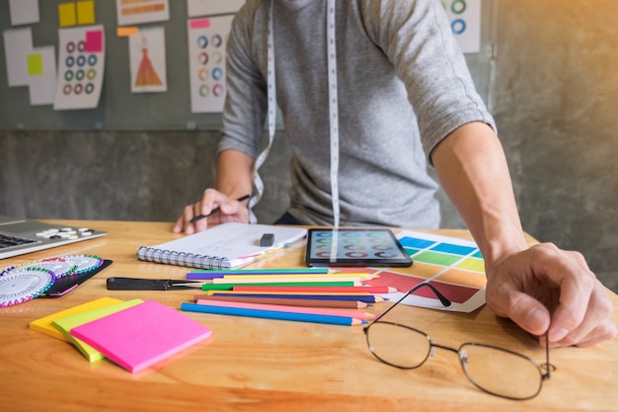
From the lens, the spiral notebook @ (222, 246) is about 29 in away.
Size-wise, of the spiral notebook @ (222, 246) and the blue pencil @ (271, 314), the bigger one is the spiral notebook.
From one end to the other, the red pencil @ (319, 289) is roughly 6 in.
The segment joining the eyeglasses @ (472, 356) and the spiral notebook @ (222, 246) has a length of 15 in.
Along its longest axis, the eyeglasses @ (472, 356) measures 6 in.
